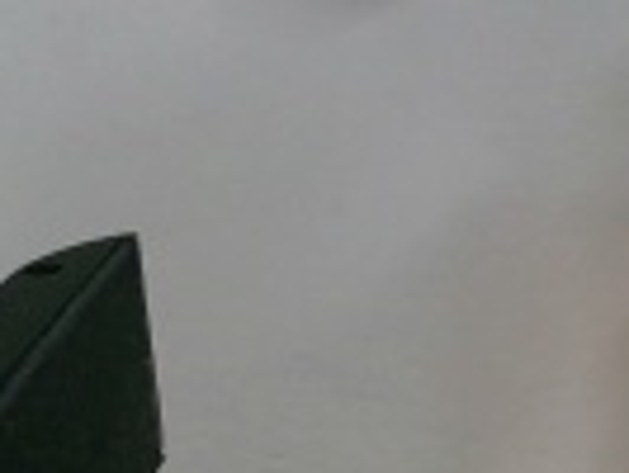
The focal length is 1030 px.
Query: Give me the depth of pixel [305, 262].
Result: about 23.4 centimeters
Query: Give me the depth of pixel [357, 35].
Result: about 26.5 centimeters
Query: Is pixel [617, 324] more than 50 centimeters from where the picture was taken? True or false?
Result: false
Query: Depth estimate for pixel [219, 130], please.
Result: about 25.4 centimeters
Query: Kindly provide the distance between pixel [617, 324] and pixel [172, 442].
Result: about 9.9 centimeters
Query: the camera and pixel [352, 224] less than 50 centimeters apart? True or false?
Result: true
